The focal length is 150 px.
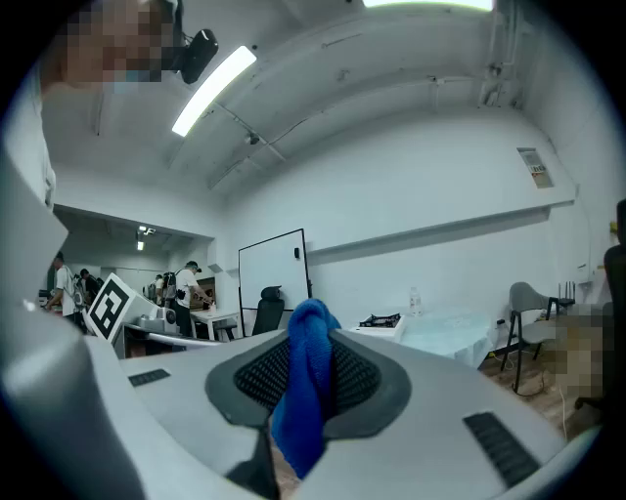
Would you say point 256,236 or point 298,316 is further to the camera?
point 256,236

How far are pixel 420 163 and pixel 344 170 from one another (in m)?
0.856

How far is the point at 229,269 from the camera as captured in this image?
7.935 ft

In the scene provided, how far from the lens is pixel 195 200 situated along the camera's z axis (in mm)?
2169

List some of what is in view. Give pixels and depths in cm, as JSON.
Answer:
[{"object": "stove", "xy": [380, 321], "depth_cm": 80.4}, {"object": "cloth", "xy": [303, 386], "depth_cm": 8.0}]

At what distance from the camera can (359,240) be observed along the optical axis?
4.757 ft

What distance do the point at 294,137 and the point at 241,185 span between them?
1452mm

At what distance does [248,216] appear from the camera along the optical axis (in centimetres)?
230.9

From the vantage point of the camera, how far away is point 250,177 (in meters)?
2.432

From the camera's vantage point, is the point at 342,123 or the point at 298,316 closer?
the point at 298,316

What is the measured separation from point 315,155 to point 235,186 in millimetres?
1743

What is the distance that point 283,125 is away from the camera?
1599mm

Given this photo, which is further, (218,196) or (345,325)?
(218,196)

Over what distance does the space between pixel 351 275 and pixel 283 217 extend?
1.175m

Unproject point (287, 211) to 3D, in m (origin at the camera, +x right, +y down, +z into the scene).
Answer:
(-0.356, -0.590, 1.931)

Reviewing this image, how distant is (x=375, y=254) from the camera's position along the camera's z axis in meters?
1.502

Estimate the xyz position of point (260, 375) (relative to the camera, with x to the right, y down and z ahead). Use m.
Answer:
(-0.029, 0.066, 0.065)

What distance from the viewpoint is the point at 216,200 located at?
2.576 meters
